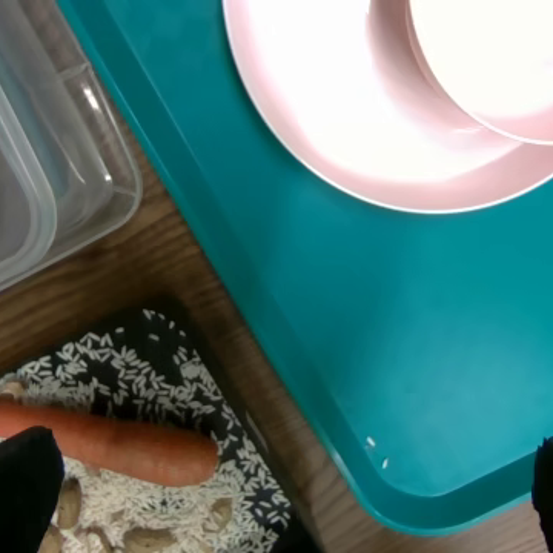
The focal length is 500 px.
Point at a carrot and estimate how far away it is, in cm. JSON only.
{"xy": [166, 455], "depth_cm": 24.6}
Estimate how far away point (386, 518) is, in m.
0.274
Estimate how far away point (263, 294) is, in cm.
25.3
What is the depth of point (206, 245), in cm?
23.4
